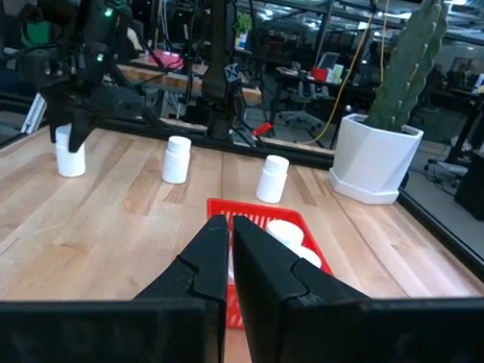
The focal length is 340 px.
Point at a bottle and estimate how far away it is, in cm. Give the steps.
Pixel: (177, 152)
Endpoints: (173, 183), (180, 137)
Span in the image = sqrt((180 - 173)^2 + (183 - 137)^2) = 47 px
Real span: about 7.7 cm
Distance = focal length * real span / span in the image = 340 * 7.7 / 47 = 55.7 cm
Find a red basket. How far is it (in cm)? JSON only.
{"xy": [261, 214], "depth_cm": 39.5}
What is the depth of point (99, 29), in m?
0.42
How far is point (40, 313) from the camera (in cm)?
3.5
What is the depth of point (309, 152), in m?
0.78
